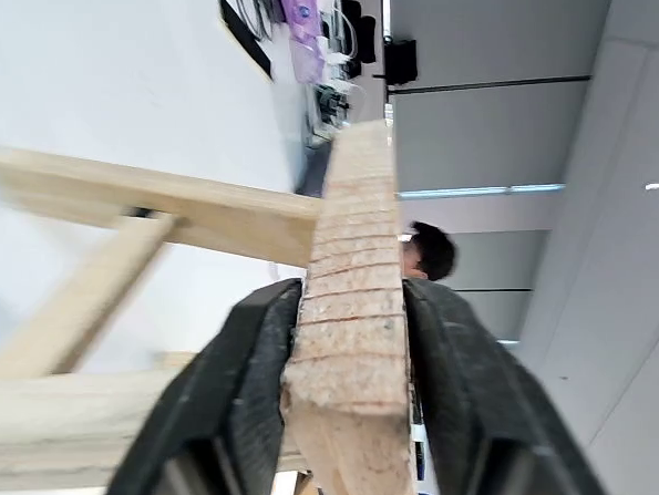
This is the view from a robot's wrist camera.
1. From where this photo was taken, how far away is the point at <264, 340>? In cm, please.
6.9 cm.
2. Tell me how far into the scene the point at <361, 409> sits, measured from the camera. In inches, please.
2.5 in.
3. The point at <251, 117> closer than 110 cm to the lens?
Yes.
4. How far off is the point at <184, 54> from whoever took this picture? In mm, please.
392 mm.
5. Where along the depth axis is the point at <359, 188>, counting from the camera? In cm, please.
13.3 cm.
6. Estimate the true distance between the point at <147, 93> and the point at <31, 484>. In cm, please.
33.6 cm.
